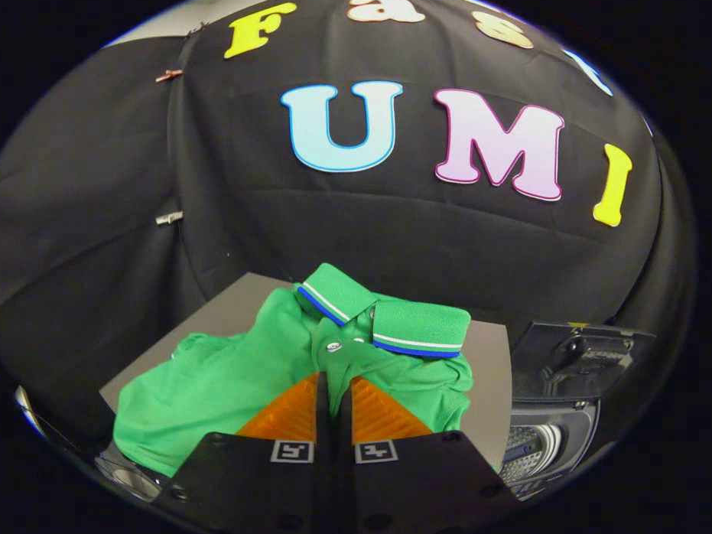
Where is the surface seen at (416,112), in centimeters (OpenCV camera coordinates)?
(16.5, -45.6, 49.7)

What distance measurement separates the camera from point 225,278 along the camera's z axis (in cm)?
99.7

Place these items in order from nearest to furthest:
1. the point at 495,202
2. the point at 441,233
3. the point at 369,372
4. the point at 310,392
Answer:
the point at 310,392 < the point at 369,372 < the point at 495,202 < the point at 441,233

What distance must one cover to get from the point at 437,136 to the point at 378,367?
24.58 inches

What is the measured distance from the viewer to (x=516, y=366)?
2.690ft

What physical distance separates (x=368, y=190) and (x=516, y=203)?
427mm

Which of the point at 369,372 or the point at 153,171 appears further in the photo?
the point at 153,171

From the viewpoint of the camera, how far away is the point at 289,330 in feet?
0.655

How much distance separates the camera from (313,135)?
23.57 inches

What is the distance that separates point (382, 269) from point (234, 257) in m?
0.621

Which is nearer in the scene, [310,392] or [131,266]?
[310,392]

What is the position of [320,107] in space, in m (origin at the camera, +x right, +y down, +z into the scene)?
(-0.090, -0.512, 0.542)

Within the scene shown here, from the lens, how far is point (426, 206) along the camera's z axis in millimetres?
645

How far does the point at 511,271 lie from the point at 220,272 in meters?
1.128

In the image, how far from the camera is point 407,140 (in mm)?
553

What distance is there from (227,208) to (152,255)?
1.240 ft

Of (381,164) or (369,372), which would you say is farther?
(381,164)

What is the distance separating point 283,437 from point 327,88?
30.61 inches

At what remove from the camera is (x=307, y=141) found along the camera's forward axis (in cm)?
61.3

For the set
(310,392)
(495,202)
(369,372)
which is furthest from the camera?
(495,202)

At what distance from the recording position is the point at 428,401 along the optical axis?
135 millimetres

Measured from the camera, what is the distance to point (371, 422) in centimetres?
8.8

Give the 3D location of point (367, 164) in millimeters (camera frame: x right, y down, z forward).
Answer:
(35, -320, 617)
